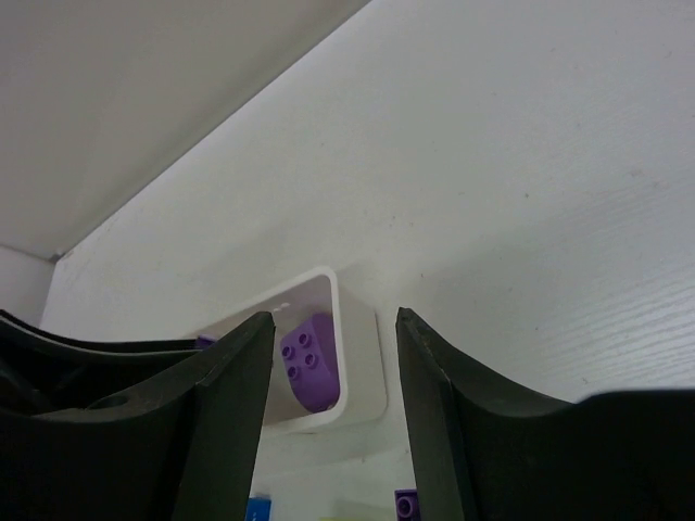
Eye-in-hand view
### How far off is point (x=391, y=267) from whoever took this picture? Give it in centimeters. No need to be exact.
33 cm

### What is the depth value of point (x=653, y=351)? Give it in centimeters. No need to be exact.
21 cm

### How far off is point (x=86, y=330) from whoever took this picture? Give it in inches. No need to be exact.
25 in

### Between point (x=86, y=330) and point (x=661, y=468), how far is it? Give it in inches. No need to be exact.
29 in

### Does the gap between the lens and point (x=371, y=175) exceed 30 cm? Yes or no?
Yes

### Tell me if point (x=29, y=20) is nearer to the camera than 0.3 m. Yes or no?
No

